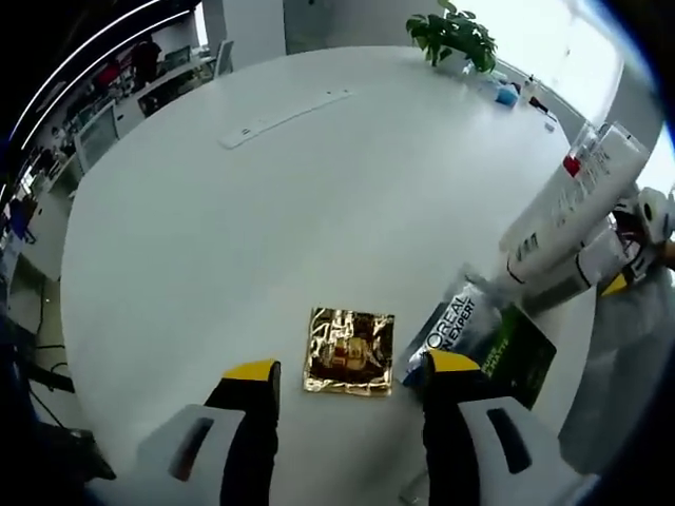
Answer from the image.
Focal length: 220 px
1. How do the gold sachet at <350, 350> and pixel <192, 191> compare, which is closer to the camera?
gold sachet at <350, 350>
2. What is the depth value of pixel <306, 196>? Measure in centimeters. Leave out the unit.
22.5
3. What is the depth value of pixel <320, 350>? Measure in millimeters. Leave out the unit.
151
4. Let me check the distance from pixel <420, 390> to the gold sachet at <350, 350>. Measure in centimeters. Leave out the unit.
6.3
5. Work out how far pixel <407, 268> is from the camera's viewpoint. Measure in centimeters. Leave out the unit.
18.7
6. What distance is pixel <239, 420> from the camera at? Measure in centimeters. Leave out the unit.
4.9
